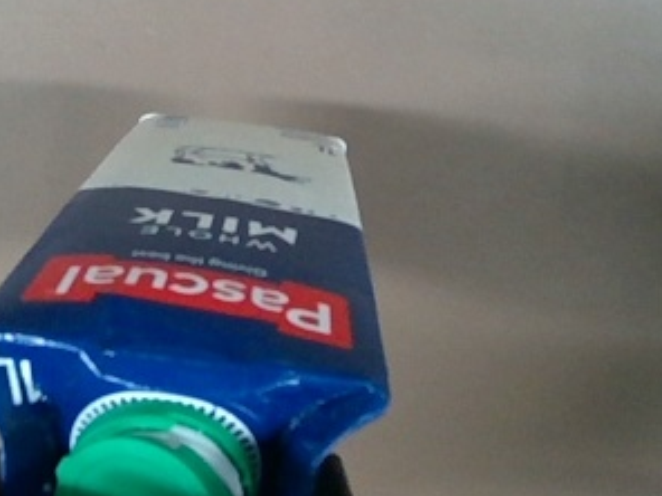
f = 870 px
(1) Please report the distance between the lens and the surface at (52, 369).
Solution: That's 132 mm.
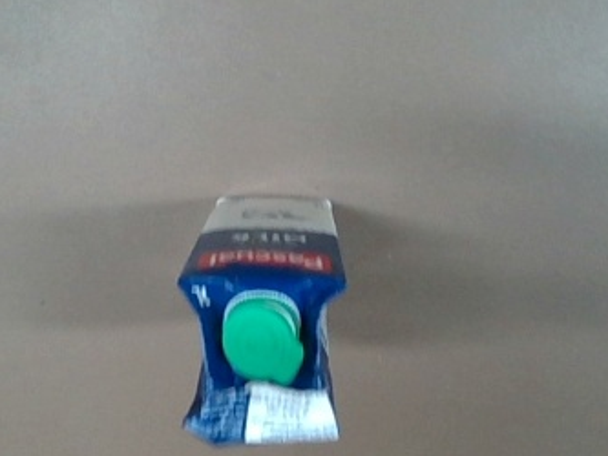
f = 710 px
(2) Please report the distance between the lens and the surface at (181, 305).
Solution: That's 486 mm.
